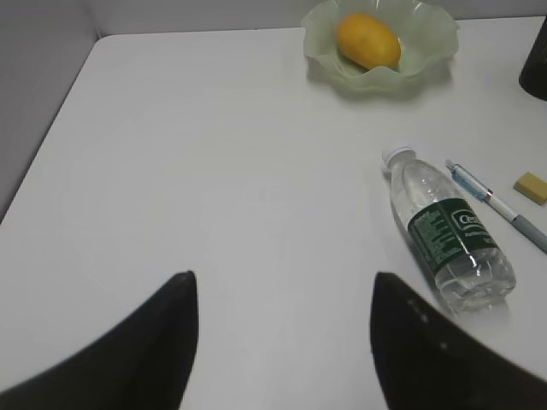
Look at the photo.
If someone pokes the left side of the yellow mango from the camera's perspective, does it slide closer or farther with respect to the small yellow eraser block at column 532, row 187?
closer
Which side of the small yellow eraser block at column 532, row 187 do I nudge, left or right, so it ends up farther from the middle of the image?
left
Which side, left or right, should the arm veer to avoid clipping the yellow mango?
left
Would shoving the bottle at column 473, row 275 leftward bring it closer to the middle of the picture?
yes
